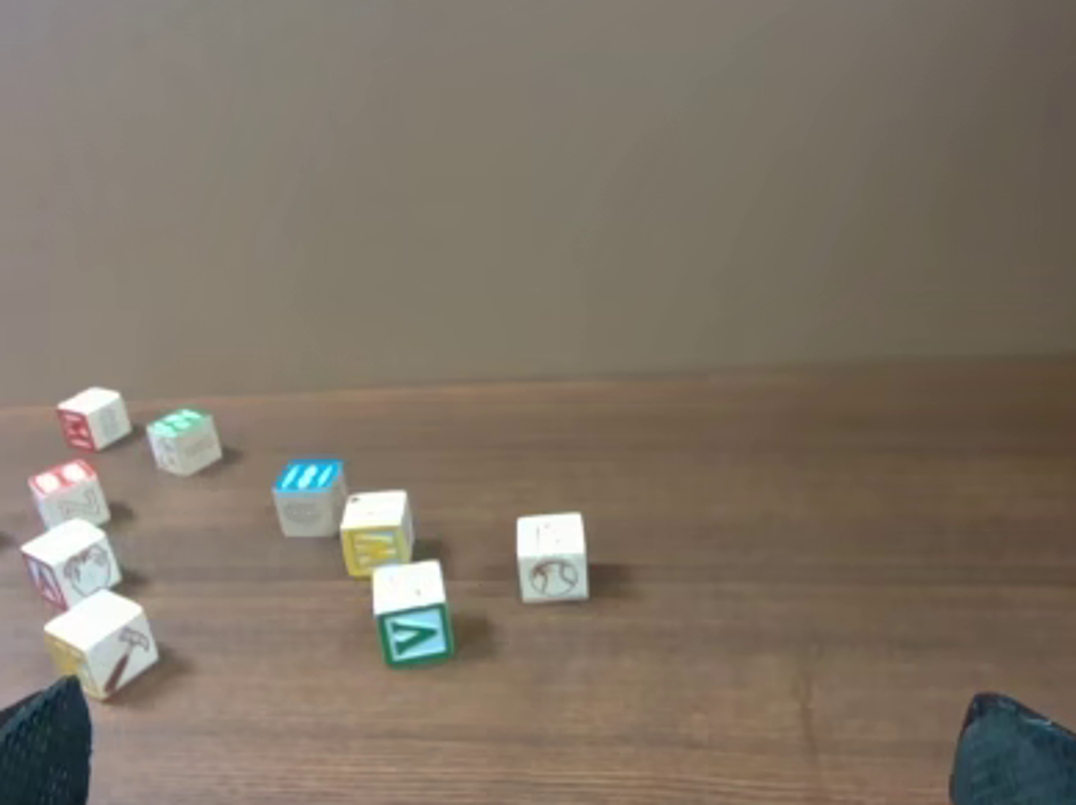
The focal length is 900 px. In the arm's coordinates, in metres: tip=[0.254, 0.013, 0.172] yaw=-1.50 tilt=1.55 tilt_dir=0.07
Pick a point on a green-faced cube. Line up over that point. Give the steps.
Green-faced cube: pixel (410, 612)
Going straight down, the gripper lands: below the picture
Error right in the picture ≈ -0.060 m
Error up in the picture ≈ 0.226 m
Picture right, in the arm's axes = (cos(yaw), sin(yaw)) = (cos(-1.50), sin(-1.50)) = (0.071, -0.997)
Picture up, in the arm's axes = (-sin(yaw), cos(yaw)) = (0.997, 0.071)
Move = error right × picture right + error up × picture up = -0.060 × (0.071, -0.997) + 0.226 × (0.997, 0.071) = (0.221, 0.076) m
New position = tip + move = (0.254, 0.013) + (0.221, 0.076) = (0.475, 0.089) m
Length of the move = √(0.221² + 0.076²) = 0.234 m
Lined up already (within 0.02 m)? 0.234 ≥ 0.02, so no
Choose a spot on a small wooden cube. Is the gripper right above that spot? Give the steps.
Small wooden cube: pixel (98, 634)
Going straight down, the gripper lands: below the picture
Error right in the picture ≈ -0.190 m
Error up in the picture ≈ 0.220 m
Picture right, in the arm's axes = (cos(yaw), sin(yaw)) = (cos(-1.50), sin(-1.50)) = (0.071, -0.997)
Picture up, in the arm's axes = (-sin(yaw), cos(yaw)) = (0.997, 0.071)
Move = error right × picture right + error up × picture up = -0.190 × (0.071, -0.997) + 0.220 × (0.997, 0.071) = (0.206, 0.205) m
New position = tip + move = (0.254, 0.013) + (0.206, 0.205) = (0.460, 0.218) m
Length of the move = √(0.206² + 0.205²) = 0.291 m
Lined up (within 0.02 m)? 0.291 ≥ 0.02, so no
